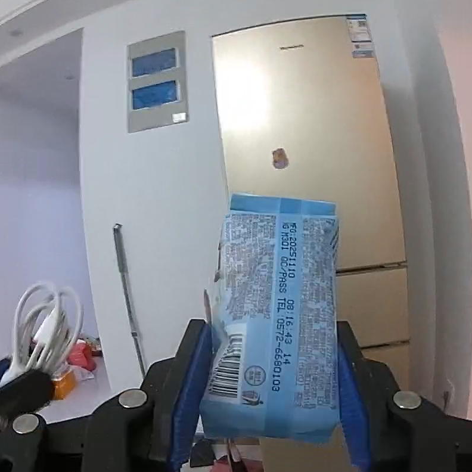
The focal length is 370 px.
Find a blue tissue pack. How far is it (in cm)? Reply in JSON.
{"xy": [273, 373], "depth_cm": 9.3}
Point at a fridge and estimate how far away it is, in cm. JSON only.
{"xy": [300, 102], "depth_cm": 106.4}
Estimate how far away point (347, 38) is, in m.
1.028
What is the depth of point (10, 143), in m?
2.528
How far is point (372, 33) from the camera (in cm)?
151.3
